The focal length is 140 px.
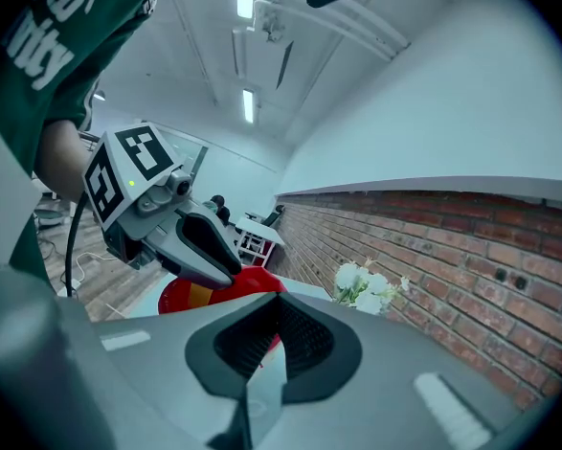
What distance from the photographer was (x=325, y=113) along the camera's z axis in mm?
2229

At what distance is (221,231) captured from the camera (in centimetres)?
18.8

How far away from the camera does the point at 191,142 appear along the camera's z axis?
11.490 feet

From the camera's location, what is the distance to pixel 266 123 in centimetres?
336.2

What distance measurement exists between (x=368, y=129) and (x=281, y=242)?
4.711 feet

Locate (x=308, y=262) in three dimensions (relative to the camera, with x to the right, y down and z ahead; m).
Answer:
(0.243, 0.332, 1.237)

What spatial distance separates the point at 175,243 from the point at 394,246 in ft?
2.52

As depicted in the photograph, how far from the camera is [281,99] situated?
7.552 ft

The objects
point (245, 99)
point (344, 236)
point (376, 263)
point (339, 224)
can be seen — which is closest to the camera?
point (376, 263)

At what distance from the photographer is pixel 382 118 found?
0.70m

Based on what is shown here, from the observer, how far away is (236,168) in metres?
3.83

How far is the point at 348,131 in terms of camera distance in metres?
1.13

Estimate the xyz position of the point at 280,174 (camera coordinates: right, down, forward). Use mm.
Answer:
(-28, -1423, 3966)

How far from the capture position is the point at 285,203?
3.02 m

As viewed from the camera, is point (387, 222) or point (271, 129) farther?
point (271, 129)

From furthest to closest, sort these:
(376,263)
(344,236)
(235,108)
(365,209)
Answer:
(235,108)
(344,236)
(365,209)
(376,263)

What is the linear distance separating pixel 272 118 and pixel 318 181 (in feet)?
9.05

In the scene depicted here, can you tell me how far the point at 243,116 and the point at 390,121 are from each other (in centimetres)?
412.2

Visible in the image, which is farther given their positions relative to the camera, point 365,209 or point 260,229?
point 260,229

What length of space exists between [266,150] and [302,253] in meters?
3.48

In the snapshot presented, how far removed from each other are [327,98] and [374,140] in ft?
6.30

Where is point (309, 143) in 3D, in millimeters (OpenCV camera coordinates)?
(529, -1506, 2429)
